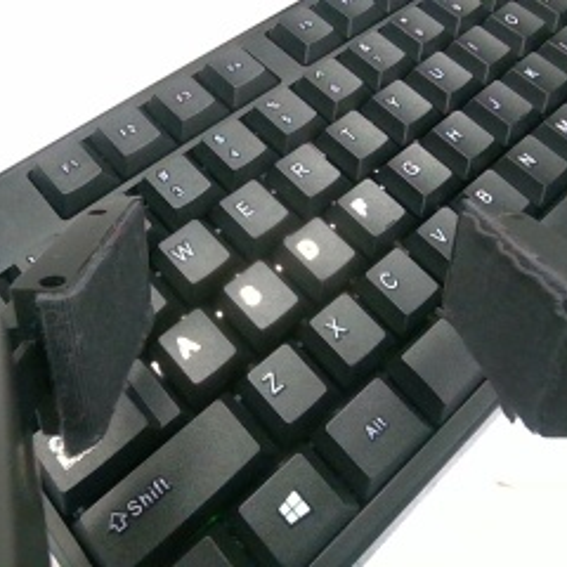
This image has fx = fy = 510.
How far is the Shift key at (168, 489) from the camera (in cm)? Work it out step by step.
Physical size ≈ 1.7 cm
Endpoints: (144, 461), (199, 526)
Apparent size = √((199 − 144)² + (526 − 461)²) = 85 px
Depth = focal length × physical size / apparent size = 510 × 1.7 / 85 = 10.2 cm
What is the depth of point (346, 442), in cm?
10.7
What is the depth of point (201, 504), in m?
0.101
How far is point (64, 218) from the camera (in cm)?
13.1
